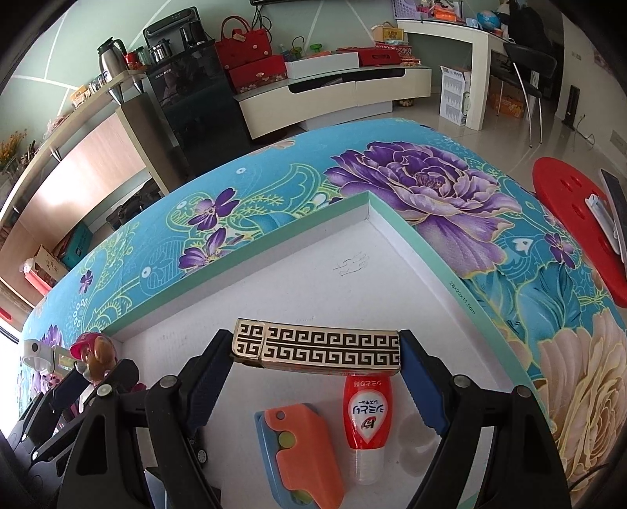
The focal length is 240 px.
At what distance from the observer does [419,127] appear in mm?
313

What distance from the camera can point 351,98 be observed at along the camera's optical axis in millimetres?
1104

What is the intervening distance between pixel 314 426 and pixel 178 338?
5.45 inches

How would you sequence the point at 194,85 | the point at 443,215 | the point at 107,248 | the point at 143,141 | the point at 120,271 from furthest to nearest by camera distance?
the point at 194,85, the point at 143,141, the point at 107,248, the point at 120,271, the point at 443,215

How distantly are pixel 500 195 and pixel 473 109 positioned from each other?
1.493 m

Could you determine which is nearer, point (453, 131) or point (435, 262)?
point (435, 262)

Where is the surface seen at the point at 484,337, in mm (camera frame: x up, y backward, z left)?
(-44, -120, -110)

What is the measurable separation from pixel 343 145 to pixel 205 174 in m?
0.204

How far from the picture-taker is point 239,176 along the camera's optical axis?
285 millimetres

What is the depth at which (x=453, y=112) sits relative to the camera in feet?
3.708

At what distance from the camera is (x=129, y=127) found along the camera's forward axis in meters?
0.542

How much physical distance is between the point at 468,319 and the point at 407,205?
125 millimetres

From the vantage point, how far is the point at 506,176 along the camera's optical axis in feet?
0.712

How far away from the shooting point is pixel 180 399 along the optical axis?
0.202 ft

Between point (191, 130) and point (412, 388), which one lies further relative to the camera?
point (191, 130)

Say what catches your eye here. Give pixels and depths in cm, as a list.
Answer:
- patterned bar (317, 348): 10.3 cm

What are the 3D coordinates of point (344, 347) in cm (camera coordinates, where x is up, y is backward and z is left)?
(-3.5, -10.3, -1.4)

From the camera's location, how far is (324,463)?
0.317ft
